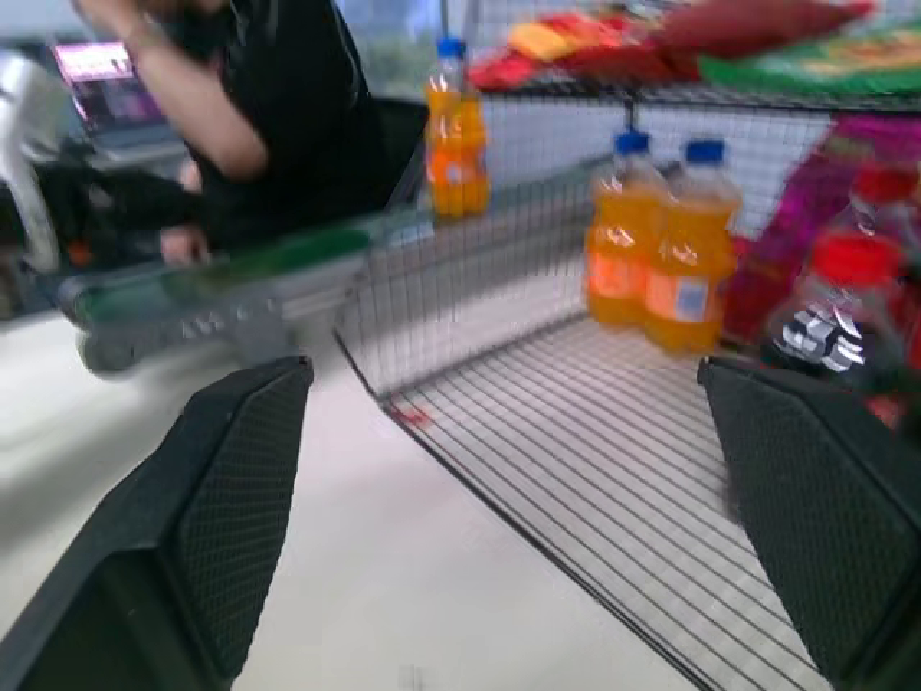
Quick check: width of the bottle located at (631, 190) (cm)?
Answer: 5.6 centimeters
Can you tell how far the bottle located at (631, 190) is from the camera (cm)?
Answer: 44.4 centimeters
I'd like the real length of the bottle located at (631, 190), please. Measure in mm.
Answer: 154 millimeters
